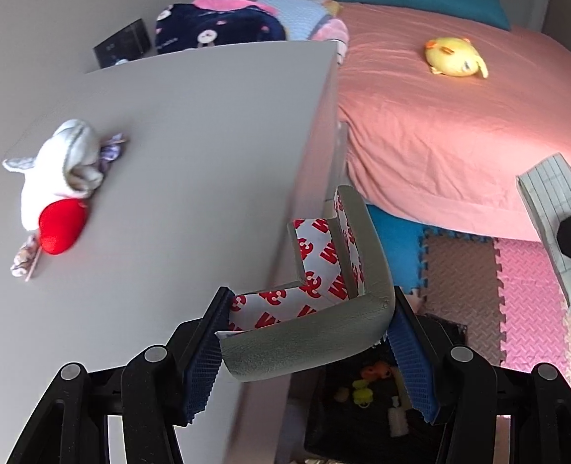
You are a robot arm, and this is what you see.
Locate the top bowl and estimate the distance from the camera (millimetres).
No top bowl in view, so I can't say.
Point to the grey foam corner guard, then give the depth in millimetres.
(309, 335), 87 mm
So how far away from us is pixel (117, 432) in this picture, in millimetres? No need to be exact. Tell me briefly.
The depth is 117 mm.
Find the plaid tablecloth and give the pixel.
I don't see a plaid tablecloth.
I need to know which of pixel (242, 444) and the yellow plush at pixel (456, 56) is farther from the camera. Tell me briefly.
The yellow plush at pixel (456, 56), by depth.
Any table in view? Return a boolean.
True
